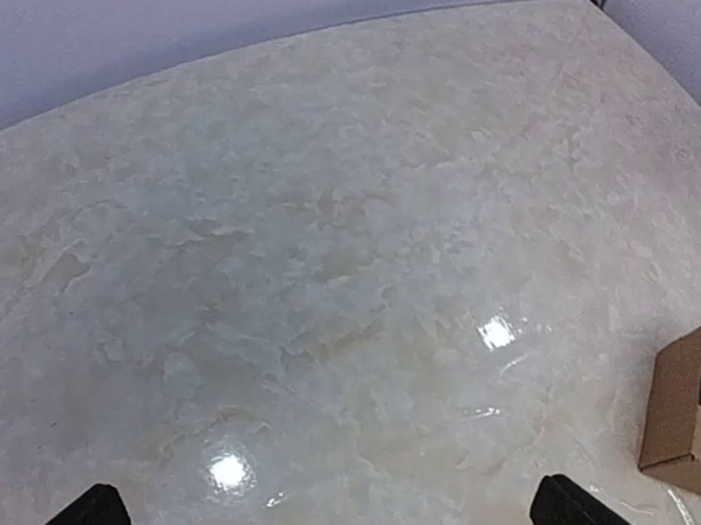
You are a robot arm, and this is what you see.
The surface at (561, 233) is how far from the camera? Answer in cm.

about 40.2 cm

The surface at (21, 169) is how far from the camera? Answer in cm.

about 37.4 cm

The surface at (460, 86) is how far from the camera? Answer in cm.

about 48.0 cm

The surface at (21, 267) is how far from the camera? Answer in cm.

about 33.0 cm

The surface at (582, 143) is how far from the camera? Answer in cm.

about 46.5 cm

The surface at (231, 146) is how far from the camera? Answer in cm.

about 40.6 cm

